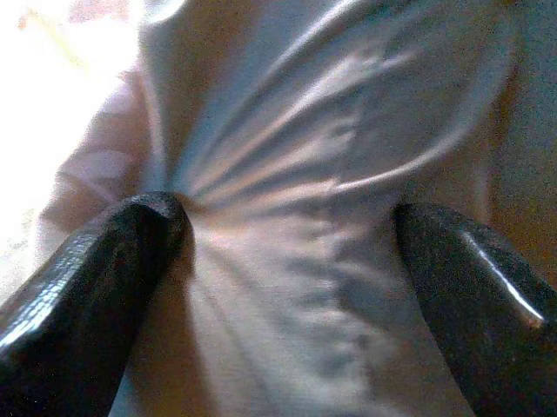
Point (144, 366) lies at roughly 8.4 cm from the camera.
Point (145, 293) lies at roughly 8.5 cm from the camera.
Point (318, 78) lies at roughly 9.1 cm from the camera.
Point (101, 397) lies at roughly 6.6 cm from the camera.
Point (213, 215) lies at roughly 9.9 cm from the camera.
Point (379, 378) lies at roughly 7.9 cm from the camera.
